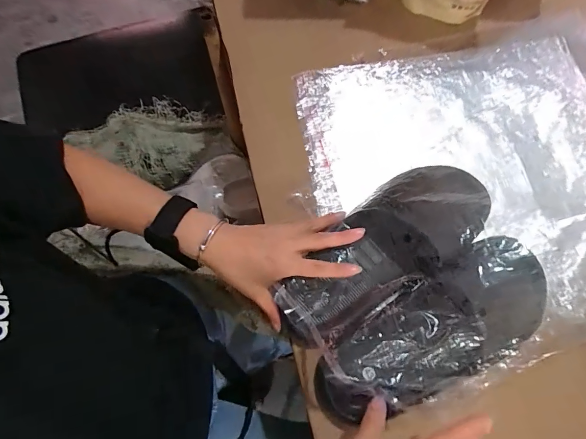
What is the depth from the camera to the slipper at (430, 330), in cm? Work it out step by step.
Edges: (328, 414), (539, 261)
Real size across the line of sight: about 24.3 cm
Size in the image = sqrt((539 - 328)^2 + (414 - 261)^2) = 261 px
Focal length: about 350 px
Distance from the camera = focal length * real size / size in the image = 350 * 24.3 / 261 = 32.6 cm
